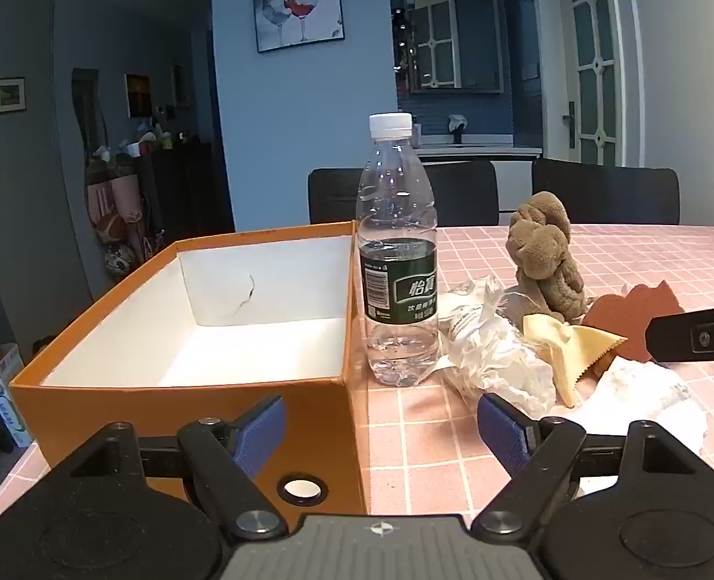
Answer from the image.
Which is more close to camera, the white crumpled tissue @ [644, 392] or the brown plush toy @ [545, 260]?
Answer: The white crumpled tissue.
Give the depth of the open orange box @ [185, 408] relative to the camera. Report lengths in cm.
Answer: 17.6 cm.
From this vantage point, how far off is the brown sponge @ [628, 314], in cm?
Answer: 31.8 cm.
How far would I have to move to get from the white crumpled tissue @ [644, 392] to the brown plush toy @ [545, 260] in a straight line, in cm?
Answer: 13.2 cm.
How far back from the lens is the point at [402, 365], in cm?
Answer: 34.8 cm.
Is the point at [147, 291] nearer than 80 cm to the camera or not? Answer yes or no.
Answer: Yes.
